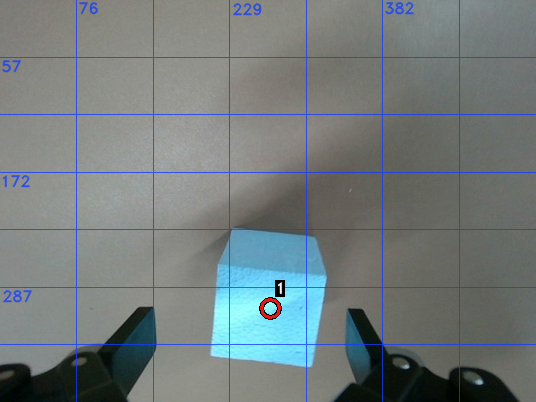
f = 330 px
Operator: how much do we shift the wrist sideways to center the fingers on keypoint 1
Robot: 1.0 centimeters to the right
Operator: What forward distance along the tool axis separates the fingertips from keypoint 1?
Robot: About 1.6 centimeters
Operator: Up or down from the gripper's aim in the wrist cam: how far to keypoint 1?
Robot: 0.3 centimeters up
